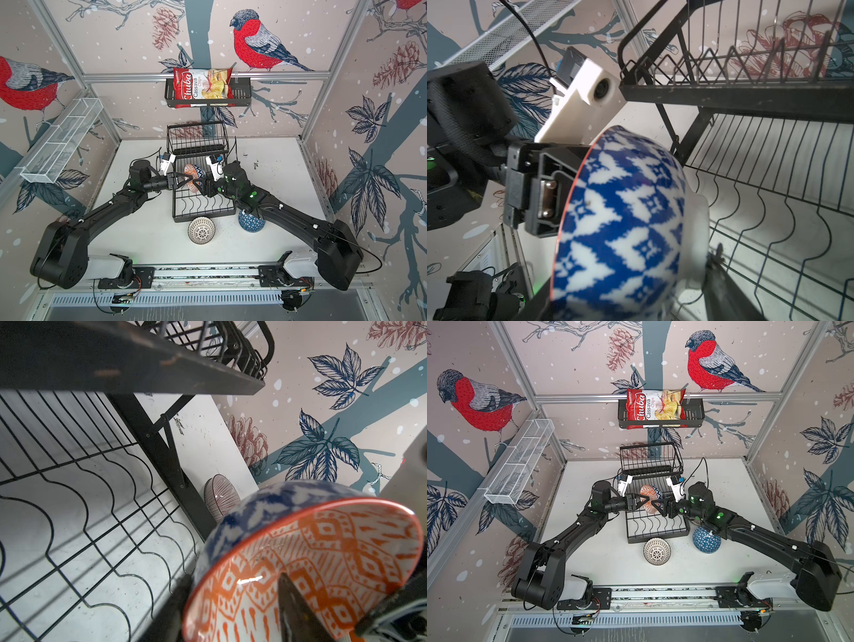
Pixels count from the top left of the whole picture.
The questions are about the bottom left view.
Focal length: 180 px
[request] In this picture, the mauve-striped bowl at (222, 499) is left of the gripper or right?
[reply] left
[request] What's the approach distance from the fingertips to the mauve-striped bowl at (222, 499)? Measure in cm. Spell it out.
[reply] twenty-nine centimetres
